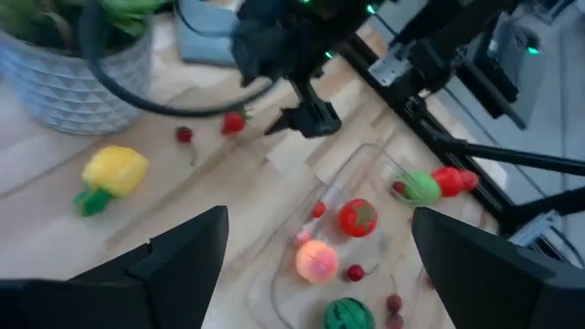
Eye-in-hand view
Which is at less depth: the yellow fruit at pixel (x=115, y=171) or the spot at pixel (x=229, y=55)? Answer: yellow fruit at pixel (x=115, y=171)
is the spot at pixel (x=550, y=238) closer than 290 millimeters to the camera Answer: No
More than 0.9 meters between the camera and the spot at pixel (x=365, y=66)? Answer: No
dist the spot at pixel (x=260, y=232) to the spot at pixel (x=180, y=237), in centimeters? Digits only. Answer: 31.4
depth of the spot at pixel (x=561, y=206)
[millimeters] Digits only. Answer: 561
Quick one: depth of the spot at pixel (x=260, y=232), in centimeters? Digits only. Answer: 38.4
